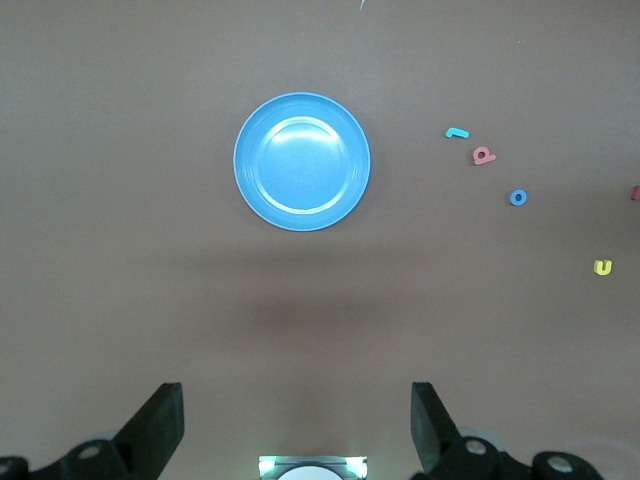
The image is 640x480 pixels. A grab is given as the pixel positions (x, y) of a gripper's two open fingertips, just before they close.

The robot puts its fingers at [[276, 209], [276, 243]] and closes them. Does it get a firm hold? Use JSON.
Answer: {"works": false, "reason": "finger_hits_object"}

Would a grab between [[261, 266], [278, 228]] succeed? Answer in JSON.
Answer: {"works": false, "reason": "misses"}

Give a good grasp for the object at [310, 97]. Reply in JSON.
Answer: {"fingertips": [[289, 237], [306, 202]]}

